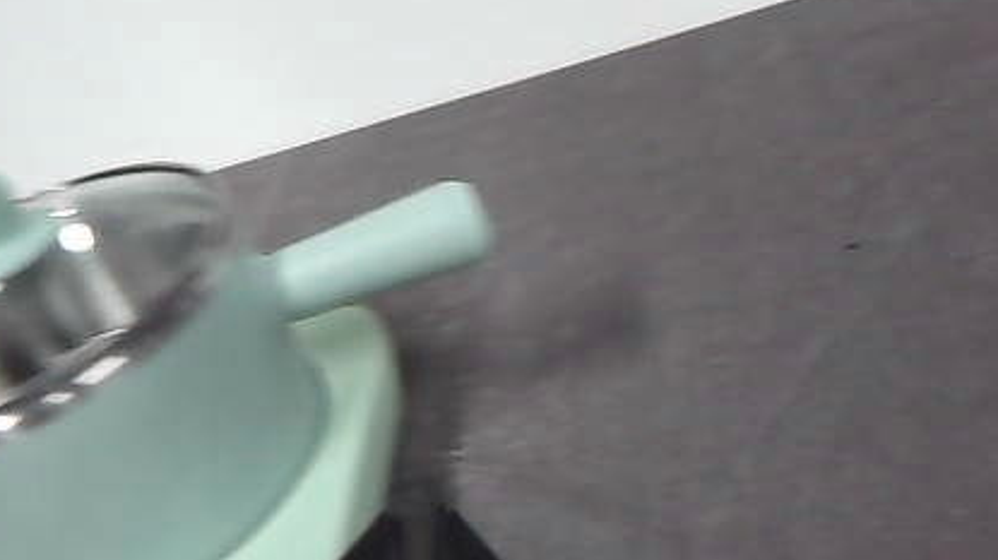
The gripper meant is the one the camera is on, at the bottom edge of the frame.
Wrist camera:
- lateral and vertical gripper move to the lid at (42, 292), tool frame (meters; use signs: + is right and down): (-0.12, 0.06)
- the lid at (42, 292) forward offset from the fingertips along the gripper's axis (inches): 9
